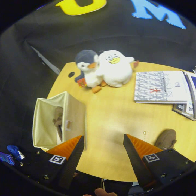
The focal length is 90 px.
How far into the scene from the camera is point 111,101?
43.1 centimetres

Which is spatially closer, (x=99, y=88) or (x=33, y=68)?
(x=99, y=88)

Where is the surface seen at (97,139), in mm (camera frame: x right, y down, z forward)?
(-4, 215, 367)

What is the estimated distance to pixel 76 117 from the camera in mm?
350

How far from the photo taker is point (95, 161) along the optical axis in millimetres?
318

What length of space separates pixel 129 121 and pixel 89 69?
1.022 ft

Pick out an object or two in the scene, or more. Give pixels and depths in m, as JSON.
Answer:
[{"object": "cream fabric storage box", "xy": [46, 122], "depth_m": 0.393}, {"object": "table", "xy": [111, 119], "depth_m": 0.389}]

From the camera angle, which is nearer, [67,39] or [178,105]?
[178,105]

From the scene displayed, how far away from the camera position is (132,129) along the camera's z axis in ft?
1.12

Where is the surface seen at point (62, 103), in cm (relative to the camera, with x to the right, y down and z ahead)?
(-17.1, 3.1, 40.5)

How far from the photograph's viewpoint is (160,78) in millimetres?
333

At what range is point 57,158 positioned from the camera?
0.07 m

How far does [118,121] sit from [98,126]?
0.09 meters

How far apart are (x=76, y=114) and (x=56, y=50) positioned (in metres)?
0.70

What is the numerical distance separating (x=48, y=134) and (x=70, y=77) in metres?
0.45

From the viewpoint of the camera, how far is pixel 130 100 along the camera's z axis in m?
0.40

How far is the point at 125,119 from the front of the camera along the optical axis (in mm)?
371

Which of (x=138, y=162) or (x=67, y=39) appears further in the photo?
(x=67, y=39)
